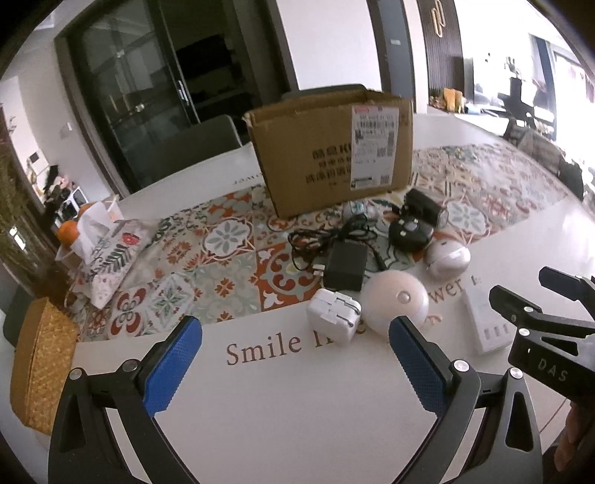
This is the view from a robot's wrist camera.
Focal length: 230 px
- camera depth of the patterned table runner located at (x=223, y=253): 33.0 centimetres
- point-to-point distance the white plug adapter located at (x=334, y=314)–the open cardboard box located at (x=331, y=153): 20.8 centimetres
- closer to camera (the black power adapter located at (x=346, y=266) vs the round white lamp located at (x=395, y=301)): the round white lamp
- the white plug adapter located at (x=334, y=314) distance from viewpoint: 18.3 centimetres
- depth of the spot at (x=462, y=121): 57.8 centimetres
